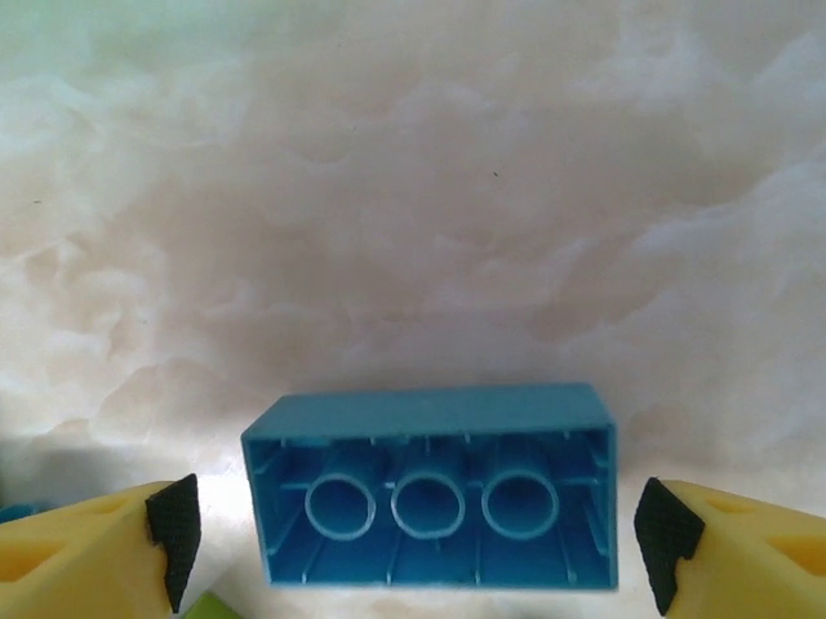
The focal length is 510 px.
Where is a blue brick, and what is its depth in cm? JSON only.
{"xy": [433, 488], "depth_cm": 9.5}
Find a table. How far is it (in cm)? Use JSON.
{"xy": [413, 194], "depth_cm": 10.0}
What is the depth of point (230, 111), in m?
0.102
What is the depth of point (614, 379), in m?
0.103
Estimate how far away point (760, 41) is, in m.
0.088
